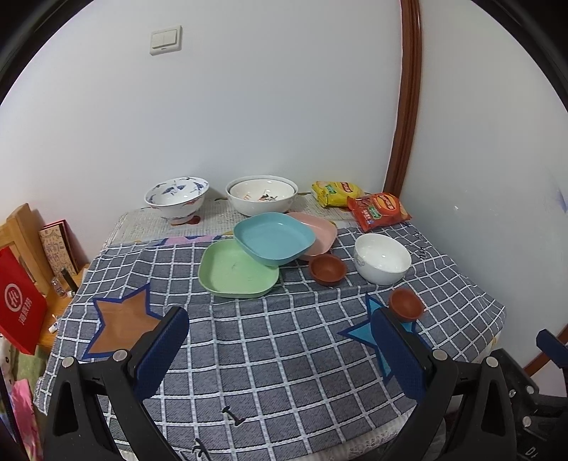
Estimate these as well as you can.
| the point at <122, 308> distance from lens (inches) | 11.2 |
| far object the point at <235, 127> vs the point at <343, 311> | point at <235, 127> |
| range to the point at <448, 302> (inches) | 13.9 |
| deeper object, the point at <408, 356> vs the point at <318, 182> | point at <318, 182> |
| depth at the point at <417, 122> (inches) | 23.1 |
